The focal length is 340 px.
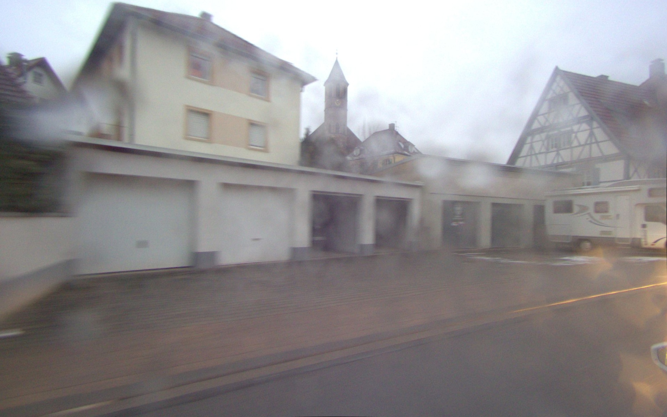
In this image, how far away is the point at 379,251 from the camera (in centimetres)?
1285

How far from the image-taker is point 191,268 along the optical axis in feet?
27.9

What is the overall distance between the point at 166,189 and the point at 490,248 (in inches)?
537

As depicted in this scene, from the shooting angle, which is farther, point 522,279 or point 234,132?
point 234,132

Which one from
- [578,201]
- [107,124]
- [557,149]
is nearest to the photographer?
[578,201]

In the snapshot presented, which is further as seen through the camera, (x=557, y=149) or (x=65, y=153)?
(x=557, y=149)

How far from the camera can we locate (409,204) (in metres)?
14.3

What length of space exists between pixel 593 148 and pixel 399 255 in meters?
16.5

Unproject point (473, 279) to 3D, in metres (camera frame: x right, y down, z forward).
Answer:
(2.99, 1.42, 7.43)

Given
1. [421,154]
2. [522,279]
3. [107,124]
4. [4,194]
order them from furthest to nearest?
[107,124] > [421,154] > [522,279] > [4,194]

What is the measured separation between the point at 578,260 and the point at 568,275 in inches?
121

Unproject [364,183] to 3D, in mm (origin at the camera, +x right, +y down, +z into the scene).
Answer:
(1022, -946, 12292)

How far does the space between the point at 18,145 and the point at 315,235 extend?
868 centimetres

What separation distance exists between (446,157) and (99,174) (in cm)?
1298

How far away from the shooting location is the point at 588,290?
6.72m

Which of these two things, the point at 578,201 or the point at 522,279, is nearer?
the point at 522,279

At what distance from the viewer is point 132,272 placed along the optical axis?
7660mm

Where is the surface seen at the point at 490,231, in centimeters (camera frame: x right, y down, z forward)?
(756, 95, 1681)

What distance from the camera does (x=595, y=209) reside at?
48.8 ft

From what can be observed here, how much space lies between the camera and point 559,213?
1655cm

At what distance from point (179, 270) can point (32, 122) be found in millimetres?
4051

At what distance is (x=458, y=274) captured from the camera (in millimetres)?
7930

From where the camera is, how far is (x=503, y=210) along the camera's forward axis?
17.4 m
